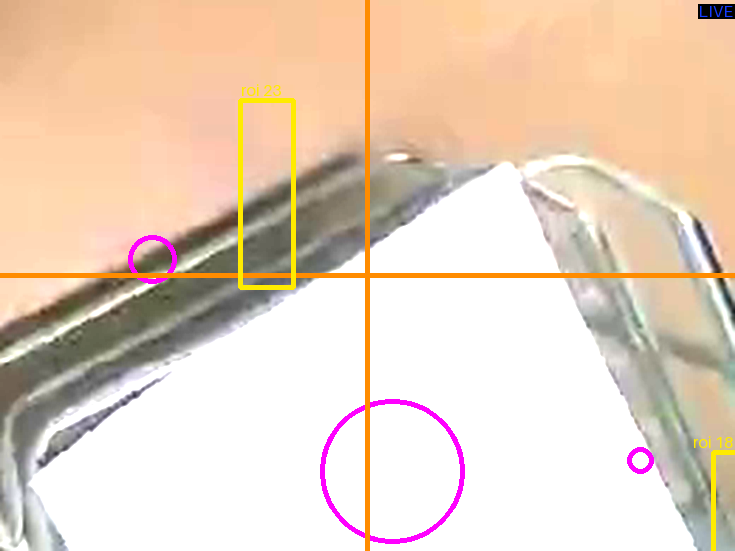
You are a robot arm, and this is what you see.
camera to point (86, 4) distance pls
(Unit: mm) 516 mm.
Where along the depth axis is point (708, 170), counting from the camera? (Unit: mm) Close to 675 mm.
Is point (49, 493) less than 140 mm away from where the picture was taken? no
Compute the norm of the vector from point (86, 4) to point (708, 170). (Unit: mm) Roughly 380 mm.
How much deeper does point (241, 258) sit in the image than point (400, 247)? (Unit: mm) About 109 mm further away.
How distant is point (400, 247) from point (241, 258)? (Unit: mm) I get 130 mm.
